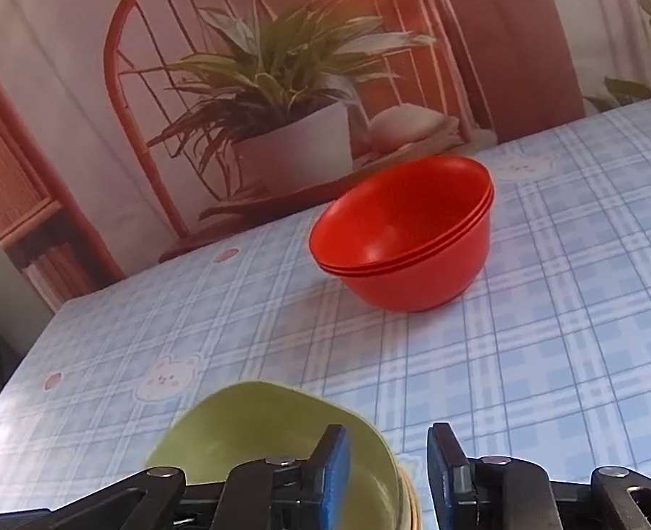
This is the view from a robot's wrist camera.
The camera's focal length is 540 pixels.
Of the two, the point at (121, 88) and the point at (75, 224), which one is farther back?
The point at (75, 224)

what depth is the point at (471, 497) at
8.8 cm

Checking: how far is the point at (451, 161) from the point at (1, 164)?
65.9 cm

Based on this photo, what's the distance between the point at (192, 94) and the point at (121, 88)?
9.7 cm

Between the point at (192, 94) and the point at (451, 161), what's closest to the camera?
The point at (451, 161)

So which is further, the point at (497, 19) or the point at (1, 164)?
The point at (1, 164)

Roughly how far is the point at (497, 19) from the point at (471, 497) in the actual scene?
56.0 cm

